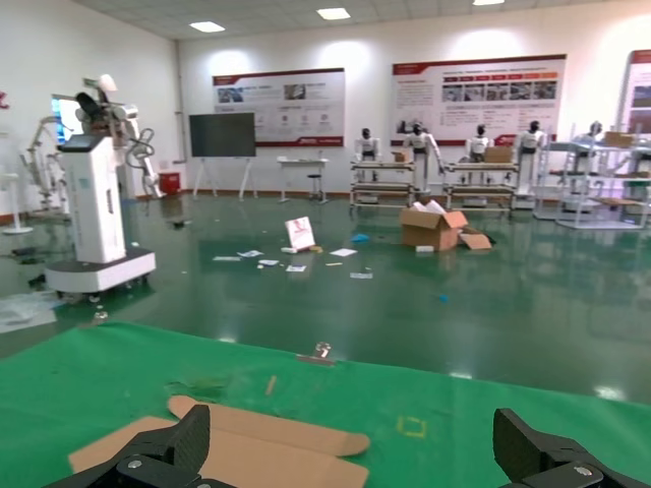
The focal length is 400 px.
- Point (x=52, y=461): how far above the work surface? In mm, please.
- Its height is 0 mm.
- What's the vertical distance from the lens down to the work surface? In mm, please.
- It's 370 mm up.
